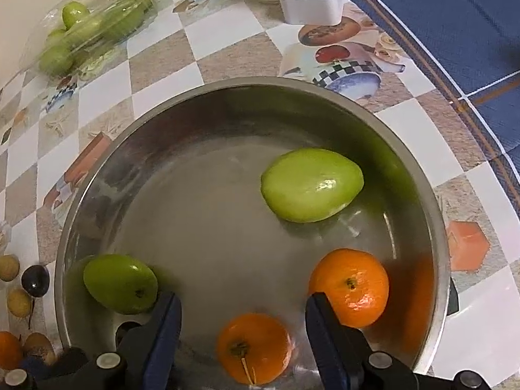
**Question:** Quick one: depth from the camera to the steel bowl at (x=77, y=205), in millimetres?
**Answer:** about 205 mm

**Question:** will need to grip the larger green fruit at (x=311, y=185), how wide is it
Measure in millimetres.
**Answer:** about 52 mm

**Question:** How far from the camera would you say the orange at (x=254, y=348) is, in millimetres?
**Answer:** about 141 mm

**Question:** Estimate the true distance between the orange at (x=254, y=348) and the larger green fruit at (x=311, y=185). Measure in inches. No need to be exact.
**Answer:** about 3 in

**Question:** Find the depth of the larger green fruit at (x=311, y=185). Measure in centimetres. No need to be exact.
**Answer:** about 16 cm

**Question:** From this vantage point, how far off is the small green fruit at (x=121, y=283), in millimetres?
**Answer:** about 176 mm

